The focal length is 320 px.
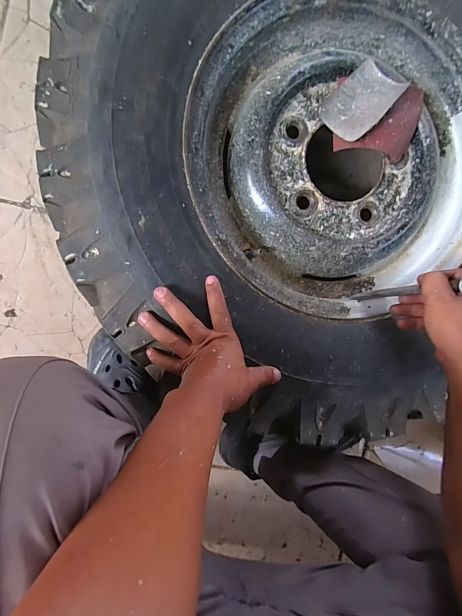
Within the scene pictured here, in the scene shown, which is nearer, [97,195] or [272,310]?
[97,195]

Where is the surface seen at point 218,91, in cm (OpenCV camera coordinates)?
(-1.6, -29.0, 42.3)

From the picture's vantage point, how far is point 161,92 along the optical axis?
0.366 meters

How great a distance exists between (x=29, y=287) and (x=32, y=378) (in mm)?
435

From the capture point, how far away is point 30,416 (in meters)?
0.161

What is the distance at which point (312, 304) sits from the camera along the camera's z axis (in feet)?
1.432

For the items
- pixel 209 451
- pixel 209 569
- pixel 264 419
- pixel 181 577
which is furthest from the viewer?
pixel 264 419

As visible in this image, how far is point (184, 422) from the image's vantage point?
243mm

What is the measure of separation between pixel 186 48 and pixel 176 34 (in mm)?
17

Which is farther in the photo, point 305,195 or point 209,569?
point 305,195

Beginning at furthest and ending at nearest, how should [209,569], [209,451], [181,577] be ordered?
[209,569]
[209,451]
[181,577]

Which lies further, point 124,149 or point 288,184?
point 288,184

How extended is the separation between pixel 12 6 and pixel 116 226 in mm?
494

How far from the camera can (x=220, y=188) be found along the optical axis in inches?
17.65

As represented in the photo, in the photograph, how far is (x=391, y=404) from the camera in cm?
43.2

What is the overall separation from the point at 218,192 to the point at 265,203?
72 millimetres

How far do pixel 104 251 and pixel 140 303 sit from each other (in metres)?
0.072

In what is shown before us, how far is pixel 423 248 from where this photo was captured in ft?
1.606

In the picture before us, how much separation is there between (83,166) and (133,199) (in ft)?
0.219

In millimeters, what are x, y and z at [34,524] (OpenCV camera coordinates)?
(-93, 102, 149)

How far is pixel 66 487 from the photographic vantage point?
0.160m

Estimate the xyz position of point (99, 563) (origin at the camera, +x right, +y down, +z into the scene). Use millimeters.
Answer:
(-58, 113, 139)

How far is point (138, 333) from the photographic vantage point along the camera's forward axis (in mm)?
382
